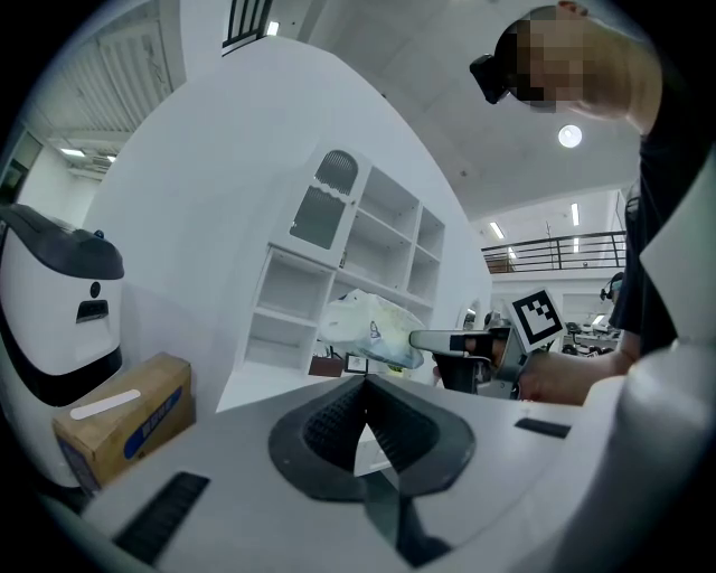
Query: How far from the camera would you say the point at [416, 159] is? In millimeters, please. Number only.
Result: 1375
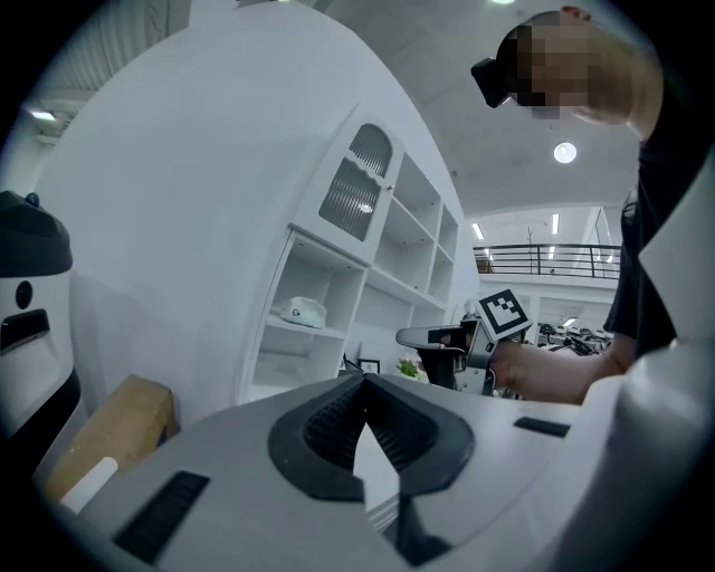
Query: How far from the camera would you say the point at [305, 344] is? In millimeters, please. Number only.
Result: 691
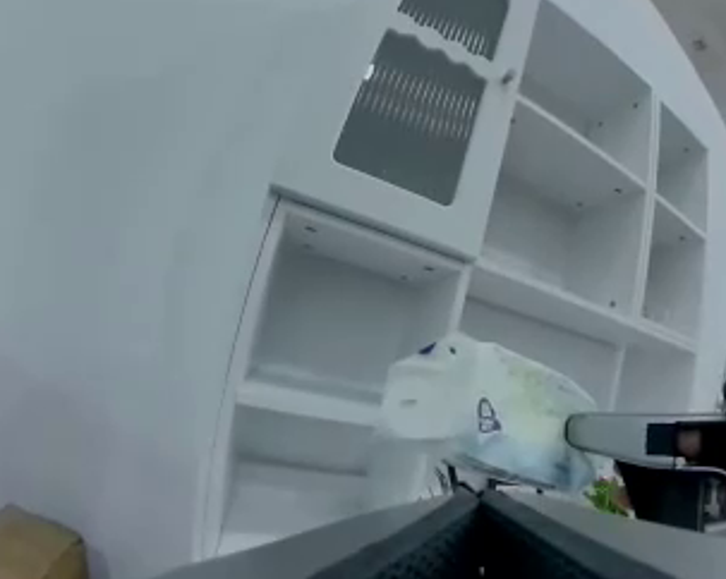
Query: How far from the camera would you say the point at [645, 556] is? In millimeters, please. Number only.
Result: 48
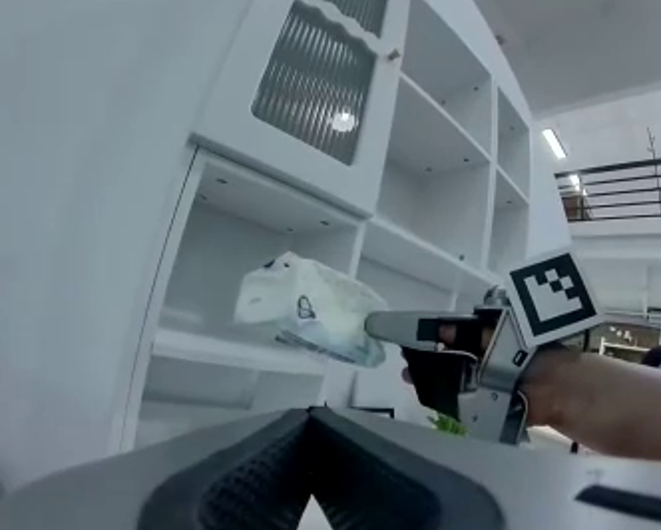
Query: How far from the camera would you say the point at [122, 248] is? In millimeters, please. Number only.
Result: 342
